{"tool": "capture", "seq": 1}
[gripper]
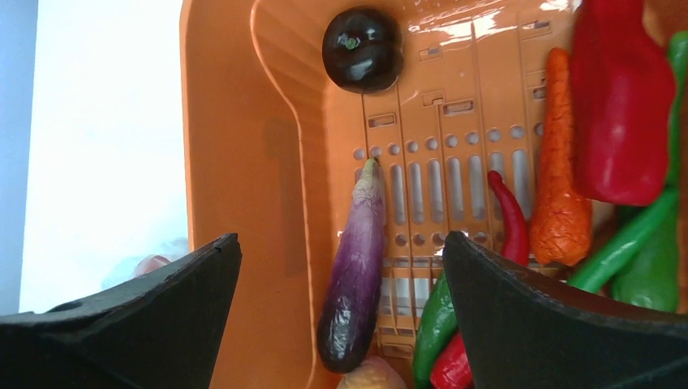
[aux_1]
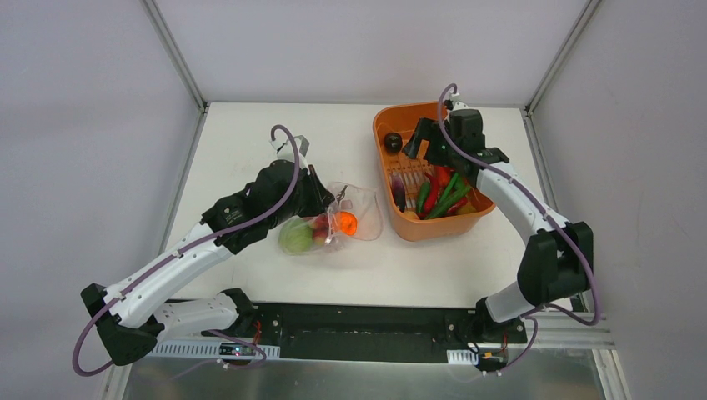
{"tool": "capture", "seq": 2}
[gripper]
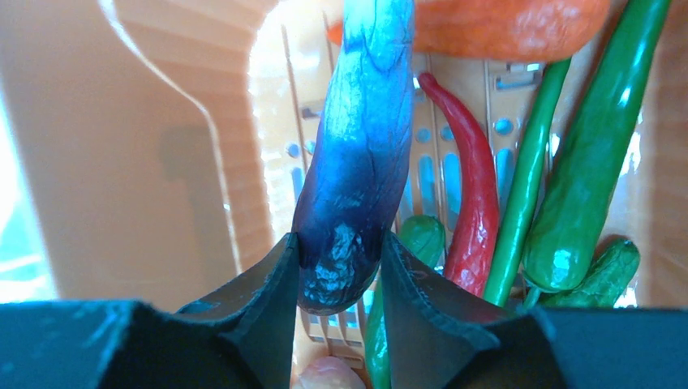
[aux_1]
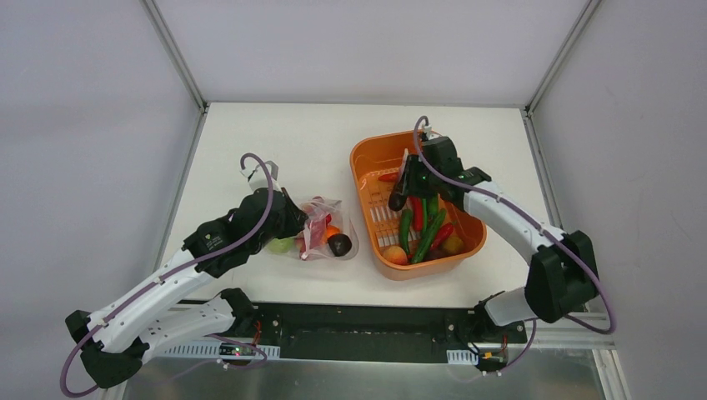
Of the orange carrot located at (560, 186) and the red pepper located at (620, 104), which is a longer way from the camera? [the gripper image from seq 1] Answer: orange carrot
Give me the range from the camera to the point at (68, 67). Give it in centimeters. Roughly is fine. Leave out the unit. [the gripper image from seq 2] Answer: 16
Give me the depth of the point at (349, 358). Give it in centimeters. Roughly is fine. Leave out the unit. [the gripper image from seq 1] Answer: 26
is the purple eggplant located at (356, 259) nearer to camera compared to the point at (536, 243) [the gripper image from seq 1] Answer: no
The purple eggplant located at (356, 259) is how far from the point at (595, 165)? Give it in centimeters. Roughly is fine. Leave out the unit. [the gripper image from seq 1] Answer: 16
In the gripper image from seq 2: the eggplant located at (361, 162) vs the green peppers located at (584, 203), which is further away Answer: green peppers
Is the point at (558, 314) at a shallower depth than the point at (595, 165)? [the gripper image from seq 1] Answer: yes
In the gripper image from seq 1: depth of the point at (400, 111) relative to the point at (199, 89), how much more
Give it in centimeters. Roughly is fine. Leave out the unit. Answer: 9
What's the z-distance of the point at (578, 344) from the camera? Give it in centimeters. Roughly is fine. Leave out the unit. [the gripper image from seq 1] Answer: 6
